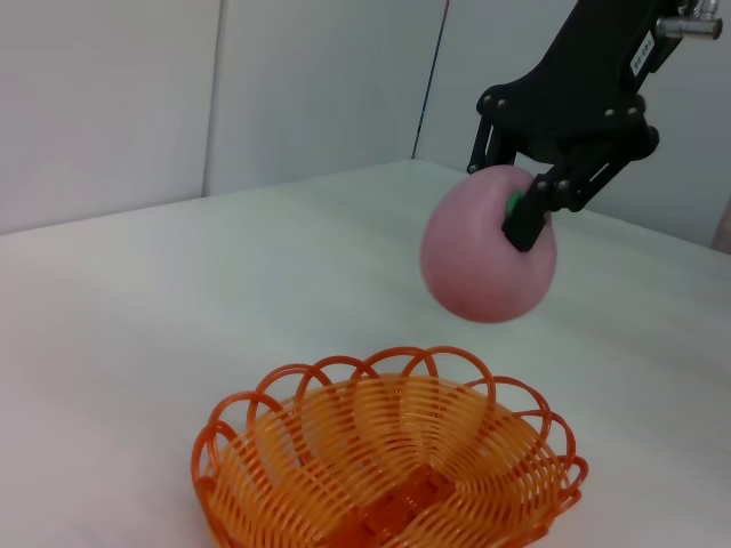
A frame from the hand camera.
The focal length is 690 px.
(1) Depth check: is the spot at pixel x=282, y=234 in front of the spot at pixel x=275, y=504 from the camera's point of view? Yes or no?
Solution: No.
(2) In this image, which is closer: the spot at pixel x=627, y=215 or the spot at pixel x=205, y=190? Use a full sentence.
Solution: The spot at pixel x=627, y=215 and the spot at pixel x=205, y=190 differ in depth, and the closer of them is the spot at pixel x=205, y=190.
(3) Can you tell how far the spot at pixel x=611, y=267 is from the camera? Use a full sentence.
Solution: The z-distance from the camera to the spot at pixel x=611, y=267 is 64.1 cm.
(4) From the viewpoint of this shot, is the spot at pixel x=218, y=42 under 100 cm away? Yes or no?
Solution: Yes.
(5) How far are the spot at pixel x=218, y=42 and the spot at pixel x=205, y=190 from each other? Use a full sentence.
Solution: Measured in 3D, the distance from the spot at pixel x=218, y=42 to the spot at pixel x=205, y=190 is 12.4 cm.
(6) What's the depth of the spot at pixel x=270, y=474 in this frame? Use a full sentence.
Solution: The camera is separated from the spot at pixel x=270, y=474 by 27.2 cm.
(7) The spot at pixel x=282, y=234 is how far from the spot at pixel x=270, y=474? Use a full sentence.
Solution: The spot at pixel x=270, y=474 and the spot at pixel x=282, y=234 are 31.5 cm apart.
